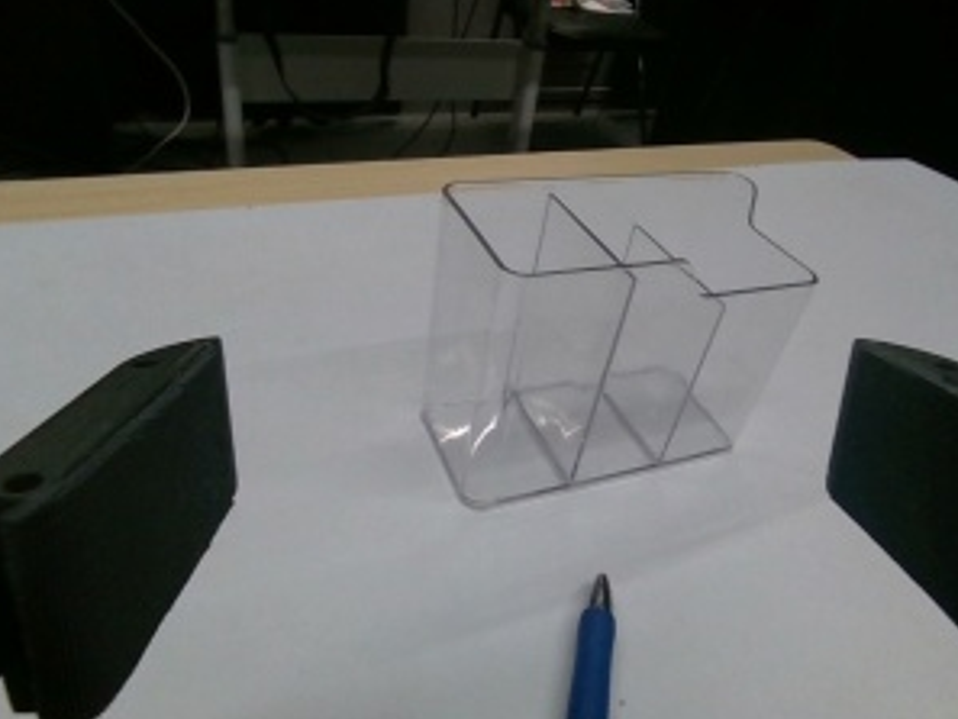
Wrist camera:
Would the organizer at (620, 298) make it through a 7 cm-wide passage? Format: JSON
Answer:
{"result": false}
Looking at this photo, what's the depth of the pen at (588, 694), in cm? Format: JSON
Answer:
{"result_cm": 19.8}
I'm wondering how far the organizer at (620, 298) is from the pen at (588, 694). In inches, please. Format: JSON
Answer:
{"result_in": 4.6}
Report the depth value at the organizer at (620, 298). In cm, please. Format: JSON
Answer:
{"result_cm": 21.3}
